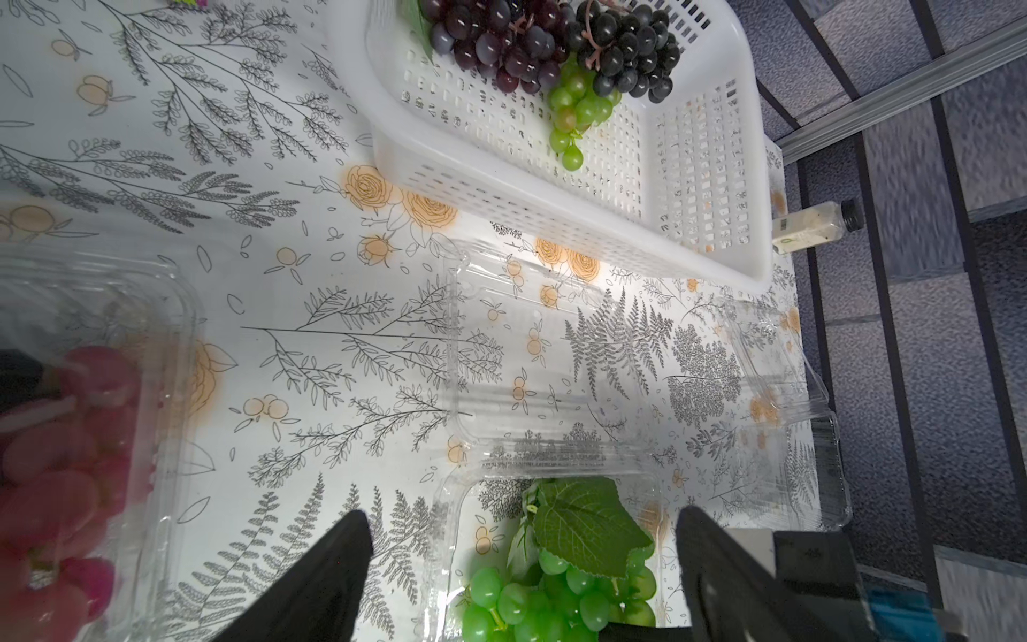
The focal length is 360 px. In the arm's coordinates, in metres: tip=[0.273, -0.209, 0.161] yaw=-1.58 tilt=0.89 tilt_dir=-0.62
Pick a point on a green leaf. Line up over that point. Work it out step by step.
Green leaf: at (586, 529)
Going straight down, the gripper lands at: (374, 458)
Offset right in the picture: about 0.108 m
Offset up in the picture: about -0.039 m
Picture right, in the arm's axes = (cos(yaw), sin(yaw)) = (cos(-1.58), sin(-1.58)) = (-0.009, -1.000)
Picture up, in the arm's axes = (-sin(yaw), cos(yaw)) = (1.000, -0.009)
Move = offset right * picture right + offset up * picture up = 0.108 * (-0.009, -1.000) + (-0.039) * (1.000, -0.009) = (-0.040, -0.108) m
New position = tip + move = (0.273, -0.209) + (-0.040, -0.108) = (0.233, -0.317) m
Length of the move = sqrt((-0.040)^2 + (-0.108)^2) = 0.115 m
Lined up to begin with (within 0.02 m)? 0.115 >= 0.02, so no
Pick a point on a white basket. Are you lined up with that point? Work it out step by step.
White basket: at (661, 208)
Going straight down, the gripper lands at: (374, 458)
Offset right in the picture: about 0.266 m
Offset up in the picture: about 0.218 m
Picture right, in the arm's axes = (cos(yaw), sin(yaw)) = (cos(-1.58), sin(-1.58)) = (-0.009, -1.000)
Picture up, in the arm's axes = (-sin(yaw), cos(yaw)) = (1.000, -0.009)
Move = offset right * picture right + offset up * picture up = 0.266 * (-0.009, -1.000) + 0.218 * (1.000, -0.009) = (0.216, -0.268) m
New position = tip + move = (0.273, -0.209) + (0.216, -0.268) = (0.489, -0.477) m
Length of the move = sqrt(0.216^2 + (-0.268)^2) = 0.344 m
Lined up (within 0.02 m)? 0.344 >= 0.02, so no
